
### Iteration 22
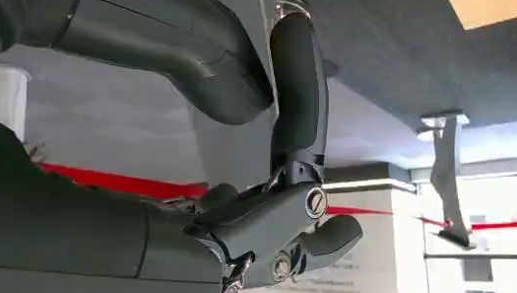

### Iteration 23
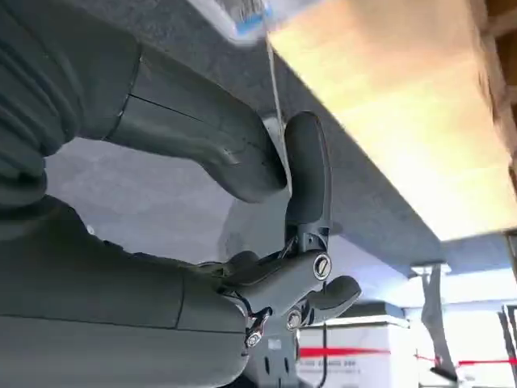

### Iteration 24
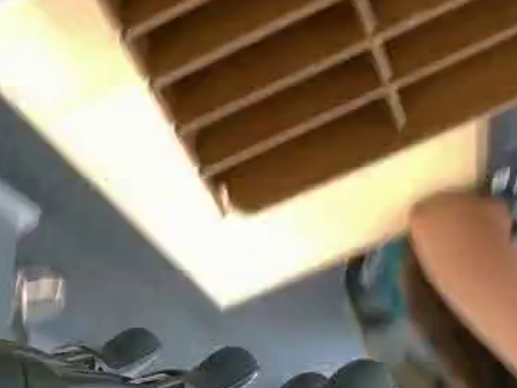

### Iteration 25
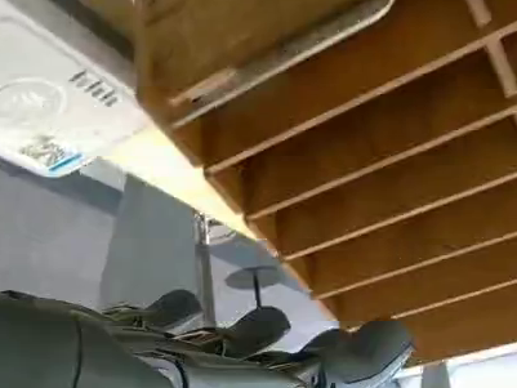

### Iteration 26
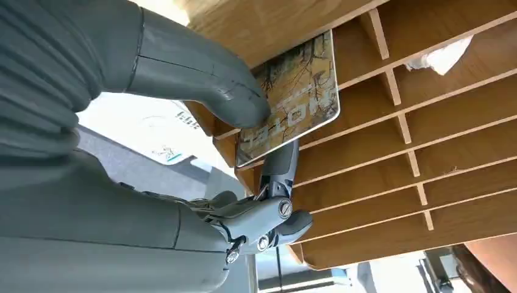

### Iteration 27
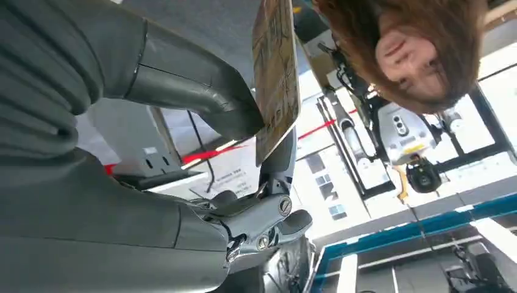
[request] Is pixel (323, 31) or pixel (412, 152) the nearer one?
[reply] pixel (412, 152)
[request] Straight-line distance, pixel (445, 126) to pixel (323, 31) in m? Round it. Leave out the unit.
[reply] 1.7
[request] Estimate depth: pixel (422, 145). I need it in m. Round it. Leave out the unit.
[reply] 1.5
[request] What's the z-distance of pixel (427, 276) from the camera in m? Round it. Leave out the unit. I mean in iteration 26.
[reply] 4.9
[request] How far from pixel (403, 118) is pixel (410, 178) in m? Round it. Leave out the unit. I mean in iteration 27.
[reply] 0.4
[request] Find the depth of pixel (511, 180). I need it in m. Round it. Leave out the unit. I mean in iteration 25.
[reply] 0.2
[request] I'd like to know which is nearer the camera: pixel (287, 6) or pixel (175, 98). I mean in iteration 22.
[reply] pixel (287, 6)
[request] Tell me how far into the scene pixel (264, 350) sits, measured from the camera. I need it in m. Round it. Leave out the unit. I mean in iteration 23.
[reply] 1.1
